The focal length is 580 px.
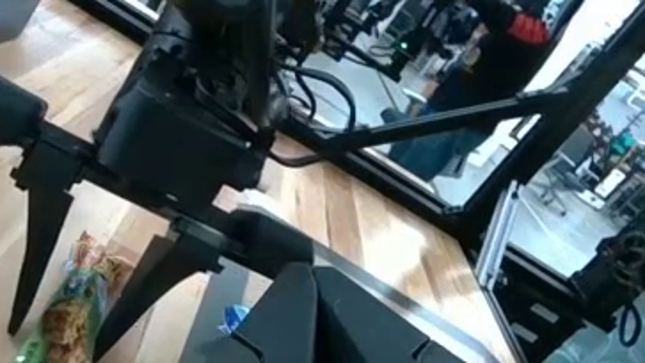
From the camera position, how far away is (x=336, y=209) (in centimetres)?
67.8

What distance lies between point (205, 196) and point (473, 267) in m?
0.627

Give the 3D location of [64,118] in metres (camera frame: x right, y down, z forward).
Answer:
(-0.216, -0.053, 0.464)

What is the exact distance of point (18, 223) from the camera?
0.329 metres

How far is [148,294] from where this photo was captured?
273 mm

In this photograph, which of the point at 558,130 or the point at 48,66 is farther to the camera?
the point at 558,130

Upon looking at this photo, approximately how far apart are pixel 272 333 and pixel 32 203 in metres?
0.214

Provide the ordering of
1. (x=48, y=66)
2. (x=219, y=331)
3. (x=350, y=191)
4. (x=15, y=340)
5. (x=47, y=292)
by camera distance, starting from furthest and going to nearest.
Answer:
(x=350, y=191) → (x=48, y=66) → (x=219, y=331) → (x=47, y=292) → (x=15, y=340)

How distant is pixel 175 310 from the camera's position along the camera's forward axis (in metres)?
0.352

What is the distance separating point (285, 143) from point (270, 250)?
0.481 m

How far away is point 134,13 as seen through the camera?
761 mm

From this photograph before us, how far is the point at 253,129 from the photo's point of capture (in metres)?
0.256

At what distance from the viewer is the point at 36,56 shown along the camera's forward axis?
528mm

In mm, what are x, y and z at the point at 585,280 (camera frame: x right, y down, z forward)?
(423, 161, 972)

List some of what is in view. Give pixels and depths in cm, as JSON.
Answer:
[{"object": "bar", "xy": [55, 351], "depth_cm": 25.2}]

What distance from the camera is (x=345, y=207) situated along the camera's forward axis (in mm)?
701

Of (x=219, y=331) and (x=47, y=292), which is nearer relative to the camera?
(x=47, y=292)

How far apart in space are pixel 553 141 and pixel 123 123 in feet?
2.348
